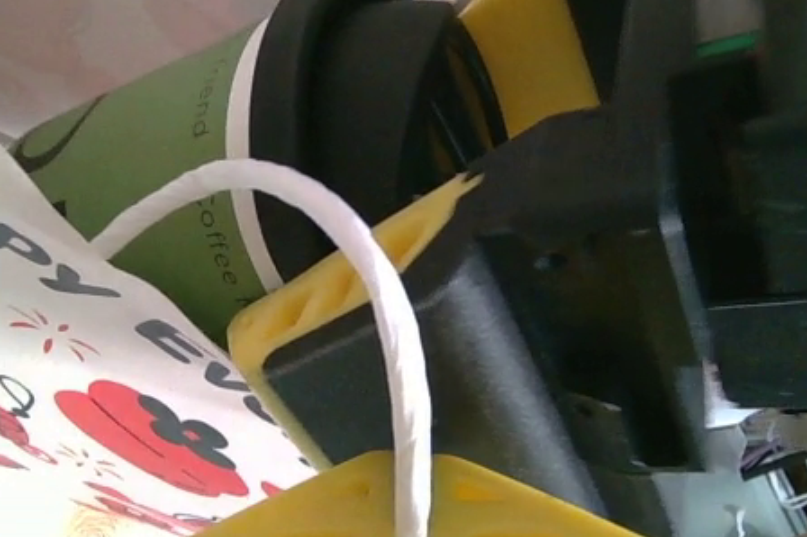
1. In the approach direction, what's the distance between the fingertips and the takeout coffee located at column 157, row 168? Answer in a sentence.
Moving straight along its axis, the tool tip reaches the level of the takeout coffee located at column 157, row 168 after 2.1 in.
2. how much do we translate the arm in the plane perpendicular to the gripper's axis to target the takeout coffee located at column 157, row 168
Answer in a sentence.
Centering the claw on the takeout coffee located at column 157, row 168 means moving it 1.8 in to the left and 1.0 in up.
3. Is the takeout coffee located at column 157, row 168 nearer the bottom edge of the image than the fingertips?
No.
